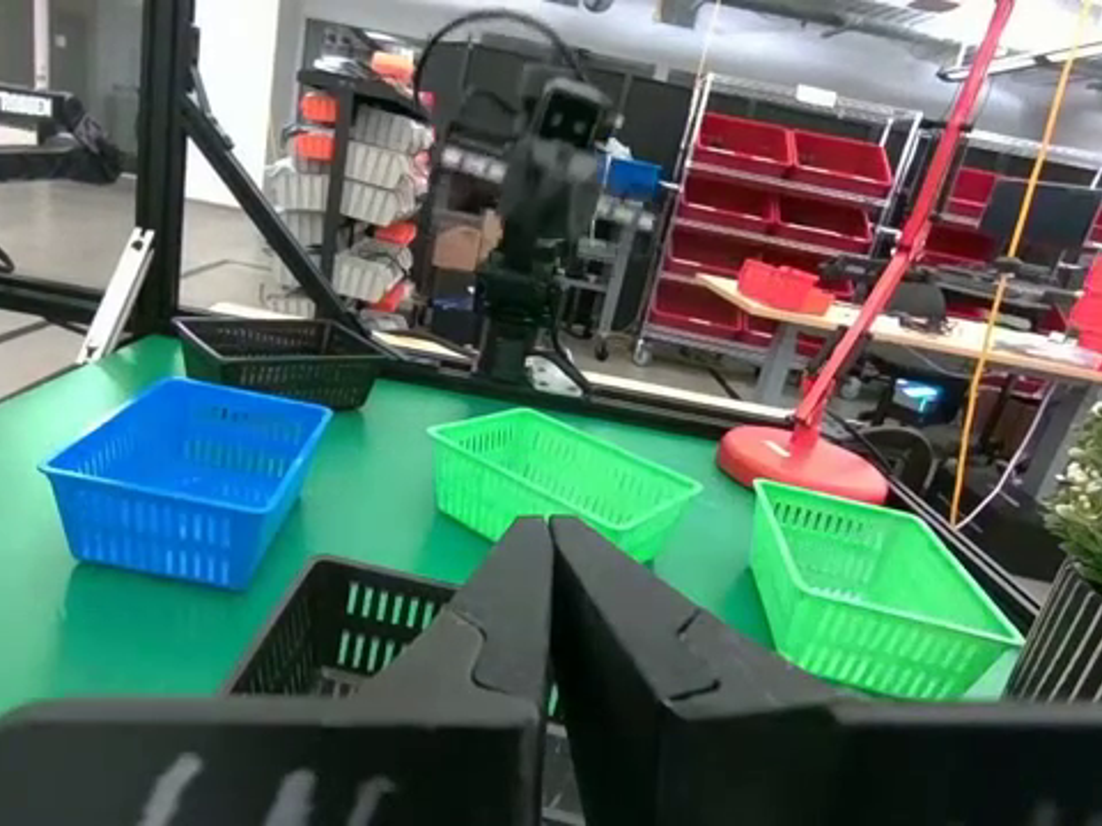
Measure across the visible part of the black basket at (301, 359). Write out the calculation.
Real size ≈ 16.6 cm
Edges: (177, 331), (377, 375)
Size in the image = sqrt((377 - 177)^2 + (375 - 331)^2) = 205 px
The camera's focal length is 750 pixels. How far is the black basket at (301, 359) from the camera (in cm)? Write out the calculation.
Distance from the camera = focal length * real size / size in the image = 750 * 16.6 / 205 = 60.7 cm
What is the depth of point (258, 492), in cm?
47.4
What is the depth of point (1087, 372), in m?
2.390
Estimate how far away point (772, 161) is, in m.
3.730
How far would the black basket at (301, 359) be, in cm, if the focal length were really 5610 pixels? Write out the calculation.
Distance from the camera = focal length * real size / size in the image = 5610 * 16.6 / 205 = 454.3 cm
